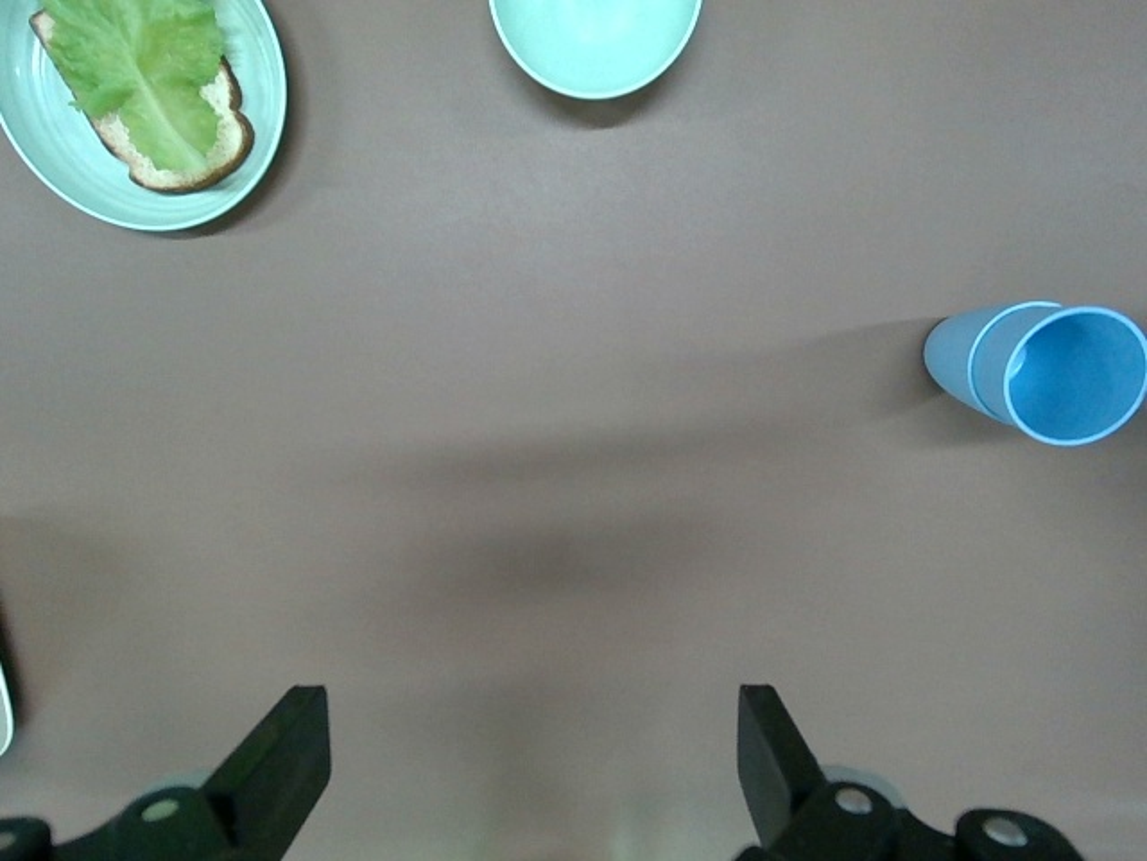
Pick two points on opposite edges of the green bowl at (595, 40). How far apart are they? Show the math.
Physical size ≈ 10.9 cm
Opposite edges: (508, 50), (681, 50)
Size in the image = 681 − 508 = 173 px
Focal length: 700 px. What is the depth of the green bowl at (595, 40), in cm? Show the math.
Distance from the camera = focal length × physical size / size in the image = 700 × 10.9 / 173 = 44.1 cm
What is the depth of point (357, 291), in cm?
51.2
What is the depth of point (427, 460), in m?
0.541
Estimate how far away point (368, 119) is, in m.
0.486
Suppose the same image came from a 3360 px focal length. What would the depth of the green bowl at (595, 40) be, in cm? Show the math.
Distance from the camera = focal length × physical size / size in the image = 3360 × 10.9 / 173 = 211.7 cm
